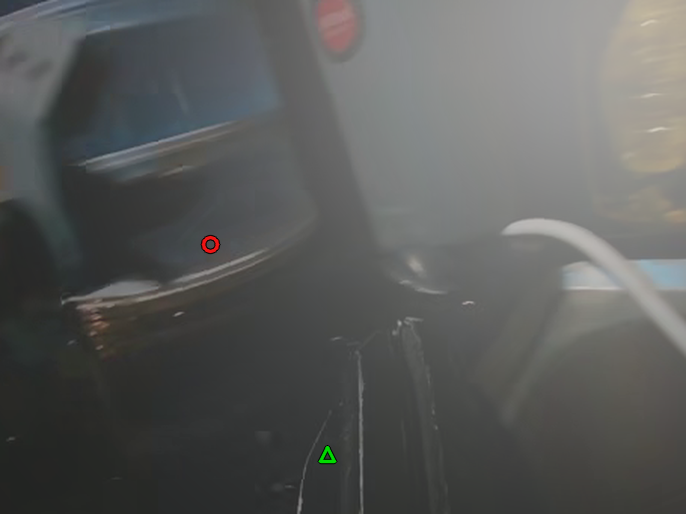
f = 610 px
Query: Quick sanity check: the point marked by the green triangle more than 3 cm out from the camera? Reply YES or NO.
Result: YES
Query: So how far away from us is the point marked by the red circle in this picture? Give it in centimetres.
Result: 46 cm
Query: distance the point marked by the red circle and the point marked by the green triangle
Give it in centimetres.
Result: 40 cm
